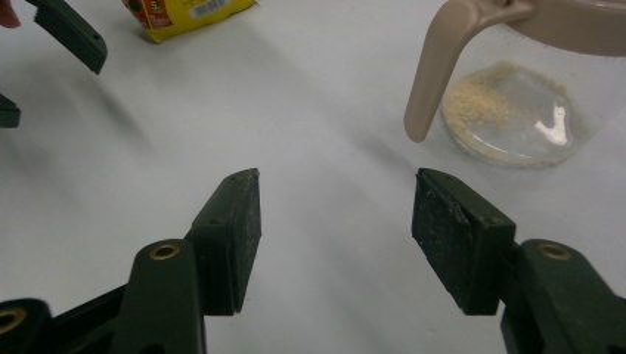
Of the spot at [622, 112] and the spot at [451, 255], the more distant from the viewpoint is the spot at [622, 112].
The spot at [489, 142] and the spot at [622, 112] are 0.076 metres apart.
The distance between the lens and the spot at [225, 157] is 0.201 metres.
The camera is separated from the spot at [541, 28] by 0.111 metres.
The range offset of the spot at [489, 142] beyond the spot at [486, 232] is 0.111 metres.
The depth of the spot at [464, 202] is 0.079 metres.
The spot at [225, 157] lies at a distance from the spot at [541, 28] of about 0.166 metres.
